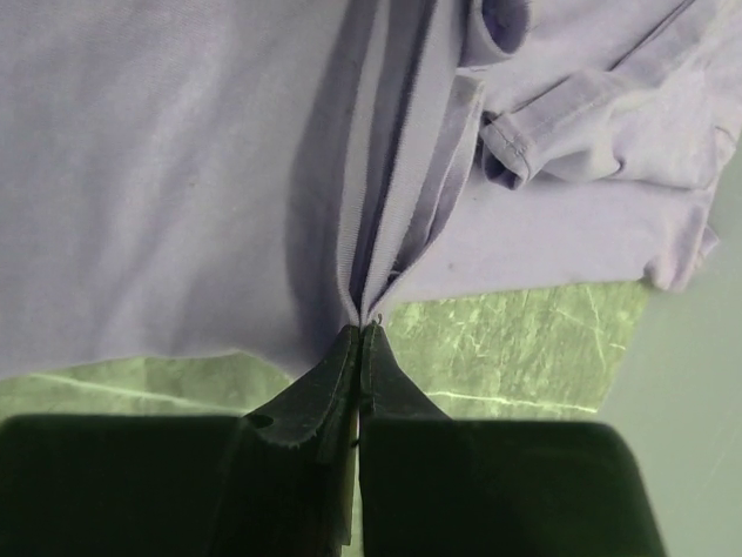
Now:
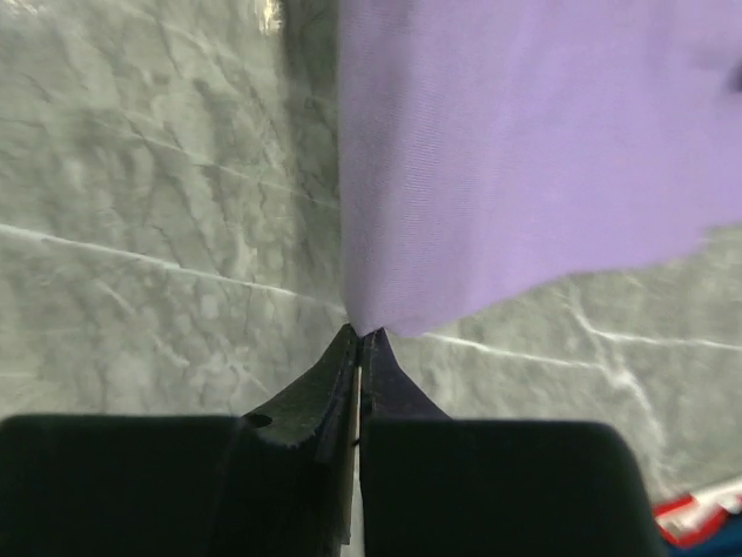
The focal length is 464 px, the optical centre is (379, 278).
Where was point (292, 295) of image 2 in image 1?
out of view
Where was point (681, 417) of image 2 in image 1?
hidden
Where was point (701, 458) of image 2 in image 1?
hidden
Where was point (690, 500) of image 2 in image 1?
hidden
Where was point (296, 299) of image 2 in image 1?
out of view
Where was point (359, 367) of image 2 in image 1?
on the gripper
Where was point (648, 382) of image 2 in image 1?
hidden
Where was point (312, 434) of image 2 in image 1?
on the gripper
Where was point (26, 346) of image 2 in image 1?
out of view
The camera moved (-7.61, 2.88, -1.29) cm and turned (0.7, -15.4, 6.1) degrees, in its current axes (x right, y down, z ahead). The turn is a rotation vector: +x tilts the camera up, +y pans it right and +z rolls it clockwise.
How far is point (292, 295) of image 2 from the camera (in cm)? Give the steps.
Match in image 1: out of view, so can't triangulate
Depth: about 18.9 cm
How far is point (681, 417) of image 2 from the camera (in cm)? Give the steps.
Match in image 1: hidden, so can't triangulate
Depth: about 31.1 cm
